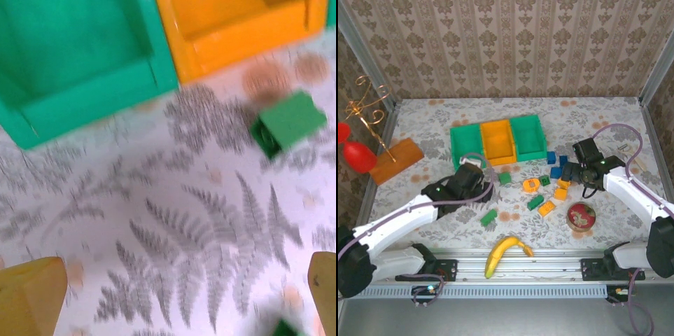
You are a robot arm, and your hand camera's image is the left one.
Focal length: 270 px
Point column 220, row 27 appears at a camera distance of 190 millimeters.
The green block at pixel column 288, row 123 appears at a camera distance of 184 millimeters.
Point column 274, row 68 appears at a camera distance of 229 millimeters.
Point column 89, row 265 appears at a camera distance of 198 millimeters.
